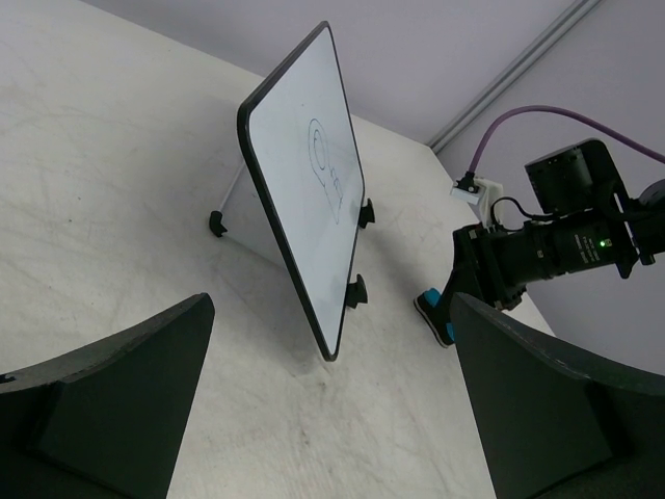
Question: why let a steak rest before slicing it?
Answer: Resting helps the meat hold on to its juices instead of losing them when cut.

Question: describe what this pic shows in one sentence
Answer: A wrist-camera view of a pale tabletop with a tilted whiteboard that has a line drawing on it, a black robot arm reaching in from the right, and two dark gripper fingers in the foreground.

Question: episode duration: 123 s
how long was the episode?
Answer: The episode lasted 123 s.

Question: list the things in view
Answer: A whiteboard on a stand, a black robot arm with a purple cable, a small black and blue object by its gripper, two dark gripper fingers and a pale tabletop.

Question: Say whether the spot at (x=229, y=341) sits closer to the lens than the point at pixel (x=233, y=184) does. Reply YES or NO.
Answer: YES.

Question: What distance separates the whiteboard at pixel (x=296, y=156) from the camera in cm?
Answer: 29 centimeters.

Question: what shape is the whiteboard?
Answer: It's a rectangle with rounded corners.

